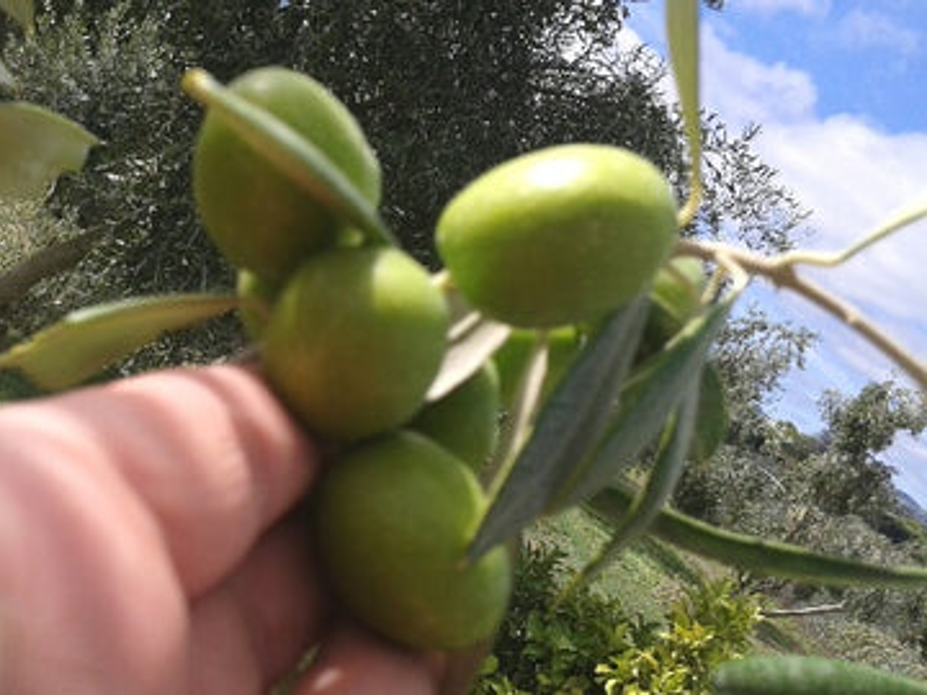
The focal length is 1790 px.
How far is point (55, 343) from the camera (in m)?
0.193
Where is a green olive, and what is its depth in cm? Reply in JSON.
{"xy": [560, 235], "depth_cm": 18.4}
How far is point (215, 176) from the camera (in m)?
0.192
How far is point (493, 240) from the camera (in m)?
0.186
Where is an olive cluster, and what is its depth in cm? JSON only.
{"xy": [400, 330], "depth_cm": 18.4}
